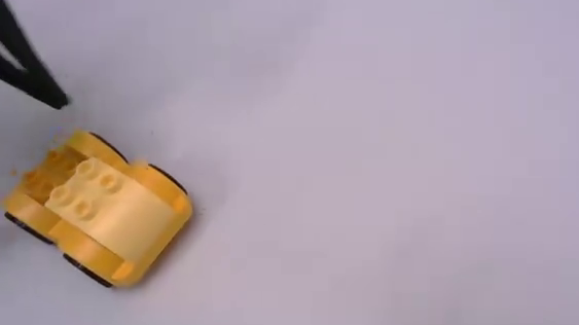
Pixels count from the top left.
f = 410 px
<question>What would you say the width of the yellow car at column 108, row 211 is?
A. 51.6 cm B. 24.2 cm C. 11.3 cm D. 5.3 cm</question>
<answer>D.</answer>
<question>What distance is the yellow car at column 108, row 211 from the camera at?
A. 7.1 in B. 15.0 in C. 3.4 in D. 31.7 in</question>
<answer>A.</answer>
